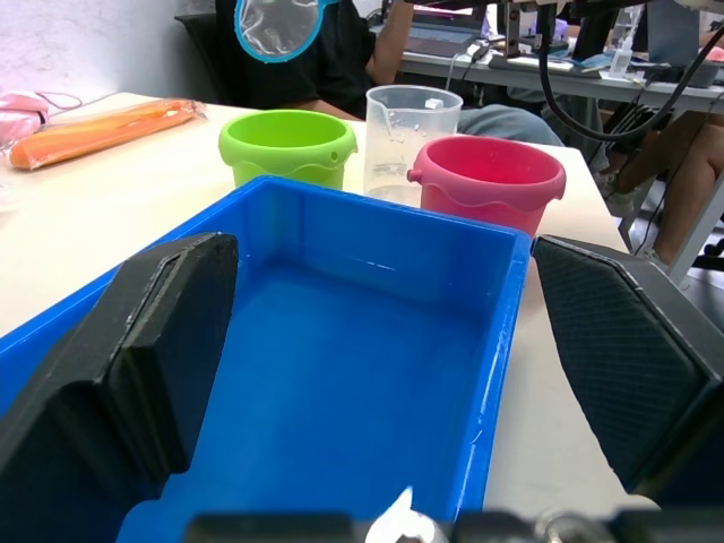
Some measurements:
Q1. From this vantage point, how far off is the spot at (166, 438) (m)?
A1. The spot at (166, 438) sits about 0.065 m away.

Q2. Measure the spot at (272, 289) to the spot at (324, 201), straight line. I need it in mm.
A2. ~75 mm

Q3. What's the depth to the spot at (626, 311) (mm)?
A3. The depth is 68 mm.

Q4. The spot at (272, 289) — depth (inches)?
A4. Estimated at 13.0 in.

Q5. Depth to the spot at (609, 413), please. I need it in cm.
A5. Close to 7.1 cm.

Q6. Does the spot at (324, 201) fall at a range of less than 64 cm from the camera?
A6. Yes.

